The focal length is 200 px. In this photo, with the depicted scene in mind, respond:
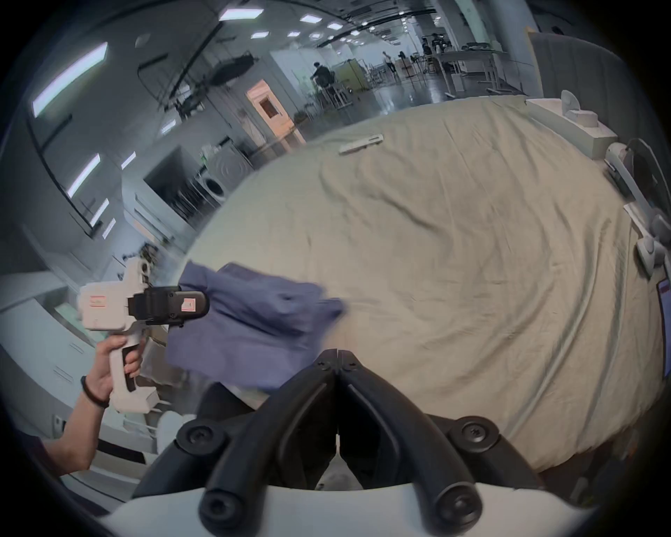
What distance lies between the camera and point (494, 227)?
0.219m

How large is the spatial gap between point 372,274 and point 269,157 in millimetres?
5099

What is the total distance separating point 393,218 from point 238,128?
8205 mm

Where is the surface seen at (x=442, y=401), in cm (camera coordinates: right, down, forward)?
(10.6, 13.2, 15.1)

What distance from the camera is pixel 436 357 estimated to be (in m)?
0.180

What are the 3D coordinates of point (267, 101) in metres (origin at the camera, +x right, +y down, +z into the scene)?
(-2.423, -5.937, 5.141)

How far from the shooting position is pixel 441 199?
294mm

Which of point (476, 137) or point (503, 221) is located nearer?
point (503, 221)

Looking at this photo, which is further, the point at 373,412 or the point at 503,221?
the point at 503,221

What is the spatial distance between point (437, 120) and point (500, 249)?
1.830ft

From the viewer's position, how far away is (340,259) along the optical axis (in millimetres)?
327

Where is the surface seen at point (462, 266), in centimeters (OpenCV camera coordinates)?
(15.9, -0.3, 21.9)

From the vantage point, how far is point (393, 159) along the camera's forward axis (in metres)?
0.436

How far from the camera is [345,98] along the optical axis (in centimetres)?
426.1

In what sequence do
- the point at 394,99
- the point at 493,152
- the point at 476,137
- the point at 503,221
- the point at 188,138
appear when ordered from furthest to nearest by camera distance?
the point at 188,138, the point at 394,99, the point at 476,137, the point at 493,152, the point at 503,221

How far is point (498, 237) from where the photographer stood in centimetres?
20.9

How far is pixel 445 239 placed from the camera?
0.252m

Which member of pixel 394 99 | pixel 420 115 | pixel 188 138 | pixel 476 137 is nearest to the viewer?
pixel 476 137

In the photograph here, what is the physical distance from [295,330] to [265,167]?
1242 mm

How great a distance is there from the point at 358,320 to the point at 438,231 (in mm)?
173

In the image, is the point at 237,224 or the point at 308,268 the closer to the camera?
the point at 308,268

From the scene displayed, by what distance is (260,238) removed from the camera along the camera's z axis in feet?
1.709

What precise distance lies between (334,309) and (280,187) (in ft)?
1.985
